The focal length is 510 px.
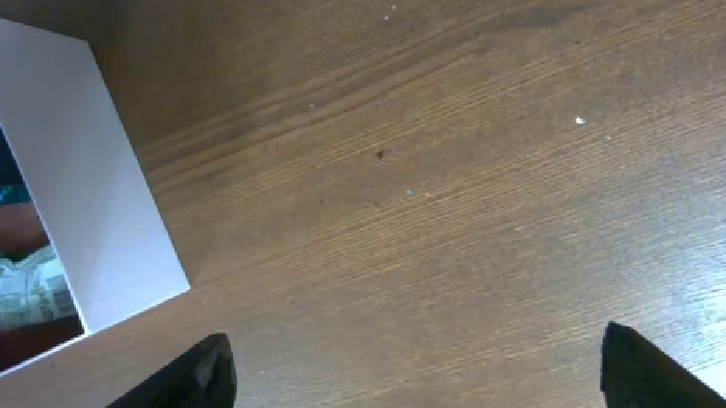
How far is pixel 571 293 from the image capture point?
0.299m

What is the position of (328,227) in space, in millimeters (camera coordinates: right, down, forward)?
(-22, 15, 334)

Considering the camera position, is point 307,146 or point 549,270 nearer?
point 549,270

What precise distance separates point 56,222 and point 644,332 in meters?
0.339

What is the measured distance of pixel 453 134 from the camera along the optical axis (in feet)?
1.005

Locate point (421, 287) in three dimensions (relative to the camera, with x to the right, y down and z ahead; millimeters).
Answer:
(38, 53, 322)

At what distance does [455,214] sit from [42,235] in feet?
1.001

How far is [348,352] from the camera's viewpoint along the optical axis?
1.112ft

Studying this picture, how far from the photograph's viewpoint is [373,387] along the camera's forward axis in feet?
1.106

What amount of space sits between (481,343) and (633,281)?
0.324 ft

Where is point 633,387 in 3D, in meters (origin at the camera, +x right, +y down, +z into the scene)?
(0.044, 0.030, 0.080)

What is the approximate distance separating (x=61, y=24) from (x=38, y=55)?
0.066 meters

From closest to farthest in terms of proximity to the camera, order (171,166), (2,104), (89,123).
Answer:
(2,104), (89,123), (171,166)

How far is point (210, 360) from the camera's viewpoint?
3.50 inches

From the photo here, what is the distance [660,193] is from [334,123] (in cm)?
20.1

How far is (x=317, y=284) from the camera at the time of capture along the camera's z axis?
339mm

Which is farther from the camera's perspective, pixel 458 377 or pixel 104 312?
pixel 458 377

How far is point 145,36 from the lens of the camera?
1.159 feet

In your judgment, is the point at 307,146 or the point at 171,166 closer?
the point at 307,146

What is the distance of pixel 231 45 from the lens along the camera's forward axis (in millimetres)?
338

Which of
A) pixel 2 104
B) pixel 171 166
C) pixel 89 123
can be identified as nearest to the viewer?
pixel 2 104

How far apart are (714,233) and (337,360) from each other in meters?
0.244

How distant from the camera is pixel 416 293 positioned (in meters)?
0.323
